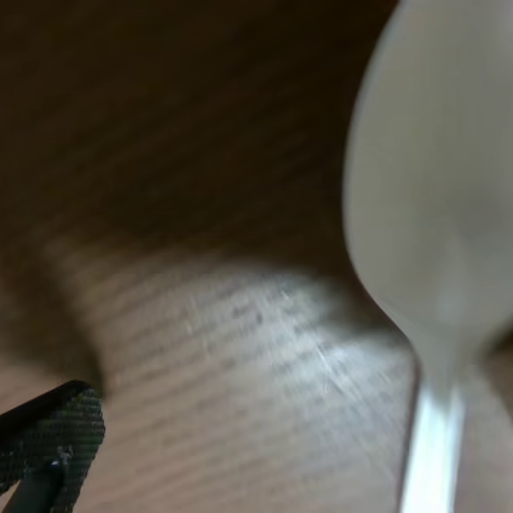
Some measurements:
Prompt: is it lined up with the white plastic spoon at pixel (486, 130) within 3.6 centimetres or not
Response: No.

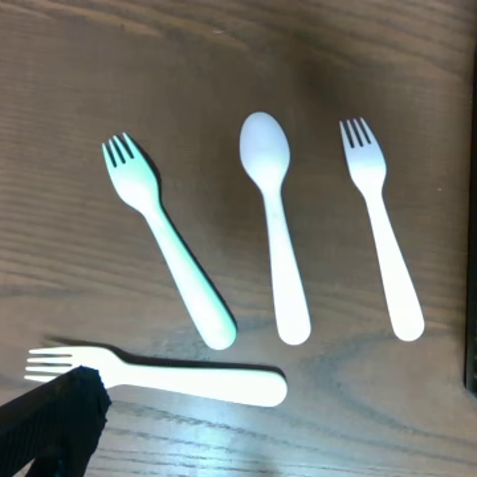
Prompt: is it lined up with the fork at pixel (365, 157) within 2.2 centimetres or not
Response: No.

